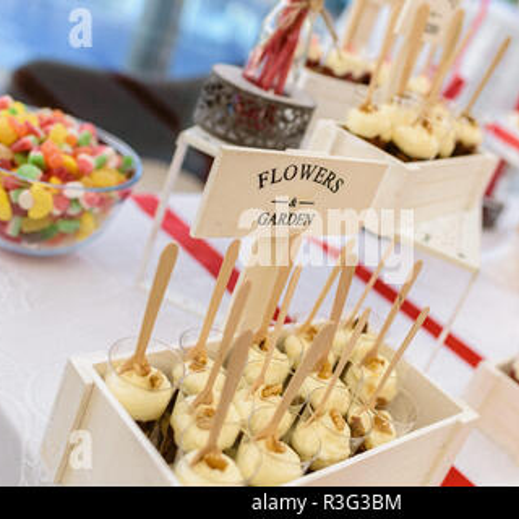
- Find the depth of the dessert cup at (146, 390).
A. 25.9 inches
B. 14.3 inches
- A
- What's the overall length of the dessert cup at (146, 390)?
A. 2.1 inches
B. 3.3 inches
- B
